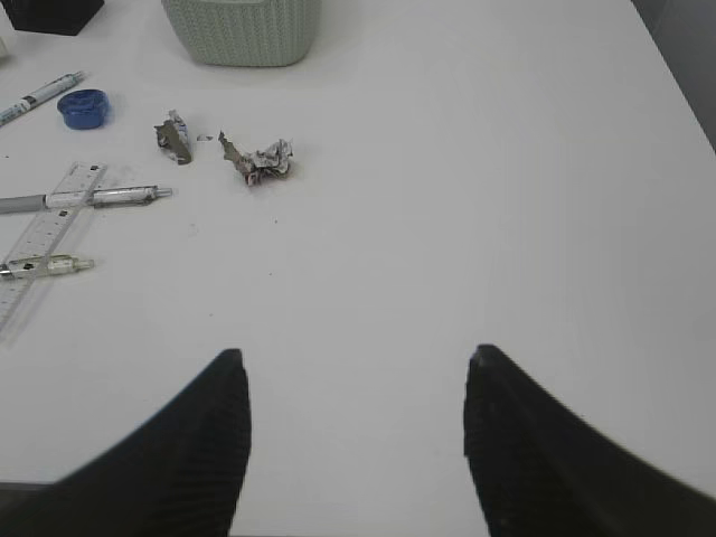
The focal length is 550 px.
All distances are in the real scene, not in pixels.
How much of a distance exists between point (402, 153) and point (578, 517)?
1.443ft

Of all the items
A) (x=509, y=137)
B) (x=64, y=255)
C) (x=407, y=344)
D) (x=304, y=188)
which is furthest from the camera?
(x=509, y=137)

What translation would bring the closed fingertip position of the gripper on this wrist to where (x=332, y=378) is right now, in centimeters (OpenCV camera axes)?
(-1.7, 6.1, 23.8)

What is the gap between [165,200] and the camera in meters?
0.45

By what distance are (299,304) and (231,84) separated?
267 millimetres

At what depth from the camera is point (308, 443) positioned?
33.4 cm

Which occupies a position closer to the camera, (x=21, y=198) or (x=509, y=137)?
(x=21, y=198)

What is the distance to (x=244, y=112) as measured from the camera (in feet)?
1.71

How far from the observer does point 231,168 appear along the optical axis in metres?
0.47

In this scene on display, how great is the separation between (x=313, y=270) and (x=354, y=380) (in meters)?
0.09

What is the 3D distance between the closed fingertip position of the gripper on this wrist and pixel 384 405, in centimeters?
24.0

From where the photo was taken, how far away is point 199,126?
1.659 feet

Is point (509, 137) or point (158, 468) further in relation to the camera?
point (509, 137)

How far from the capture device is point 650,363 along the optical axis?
370 millimetres

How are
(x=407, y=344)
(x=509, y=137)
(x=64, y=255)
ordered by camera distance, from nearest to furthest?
(x=407, y=344) < (x=64, y=255) < (x=509, y=137)

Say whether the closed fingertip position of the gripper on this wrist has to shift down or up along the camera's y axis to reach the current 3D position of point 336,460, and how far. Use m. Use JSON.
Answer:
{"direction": "down", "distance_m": 0.102}

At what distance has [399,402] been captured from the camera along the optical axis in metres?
0.35

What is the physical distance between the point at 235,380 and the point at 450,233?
0.35 m

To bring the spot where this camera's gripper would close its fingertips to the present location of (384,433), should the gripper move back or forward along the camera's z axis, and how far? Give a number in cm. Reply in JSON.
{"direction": "forward", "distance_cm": 21.7}

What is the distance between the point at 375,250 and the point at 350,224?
0.03 metres

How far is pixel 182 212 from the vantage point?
44.4 cm

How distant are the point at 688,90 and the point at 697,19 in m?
0.08

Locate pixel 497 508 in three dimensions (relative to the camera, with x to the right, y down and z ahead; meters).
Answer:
(0.025, 0.047, 0.100)

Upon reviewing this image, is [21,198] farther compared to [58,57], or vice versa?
[58,57]

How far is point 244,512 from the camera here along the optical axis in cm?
31.1

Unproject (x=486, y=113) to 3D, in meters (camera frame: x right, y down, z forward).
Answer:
(0.120, -0.127, 0.524)

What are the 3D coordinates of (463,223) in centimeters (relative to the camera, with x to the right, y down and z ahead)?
(8.3, -1.9, 44.1)
